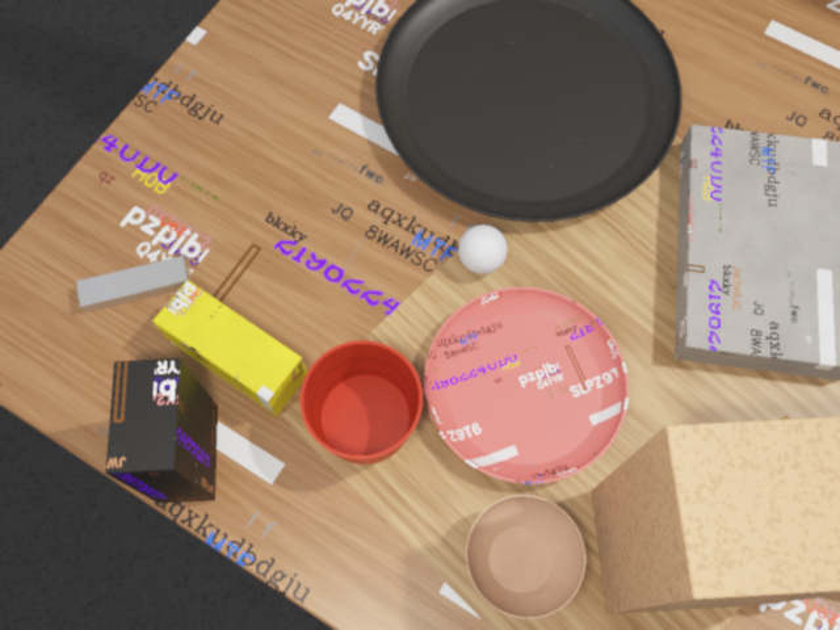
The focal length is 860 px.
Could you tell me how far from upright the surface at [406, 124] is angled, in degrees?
73

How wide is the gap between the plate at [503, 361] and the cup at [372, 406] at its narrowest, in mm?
10

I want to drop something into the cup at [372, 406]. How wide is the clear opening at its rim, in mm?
83

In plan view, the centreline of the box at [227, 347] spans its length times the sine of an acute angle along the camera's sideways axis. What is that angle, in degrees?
57

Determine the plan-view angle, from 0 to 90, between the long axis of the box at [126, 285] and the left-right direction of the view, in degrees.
15

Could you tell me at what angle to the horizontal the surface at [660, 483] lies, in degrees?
90

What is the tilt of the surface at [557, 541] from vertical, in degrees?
43

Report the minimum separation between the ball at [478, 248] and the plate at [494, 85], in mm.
12

